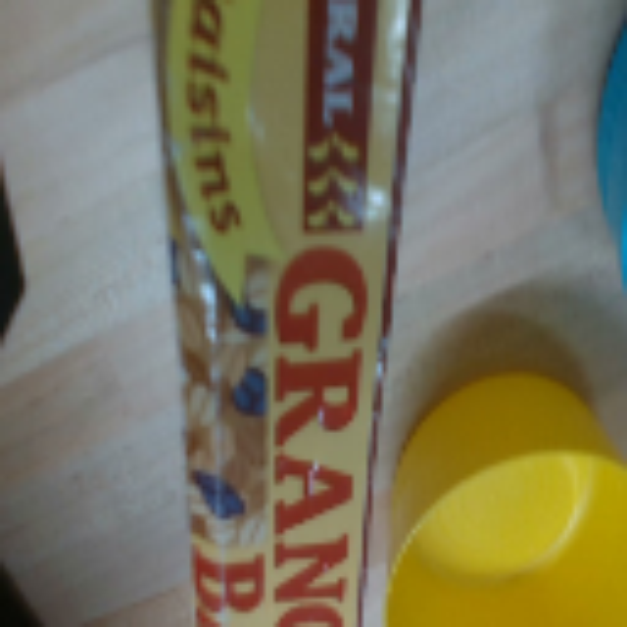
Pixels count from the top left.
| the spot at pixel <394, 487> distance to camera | 26.2 centimetres |
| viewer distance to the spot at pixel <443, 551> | 28.6 centimetres |
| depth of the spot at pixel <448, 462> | 23.3 centimetres |
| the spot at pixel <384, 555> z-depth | 29.5 centimetres |
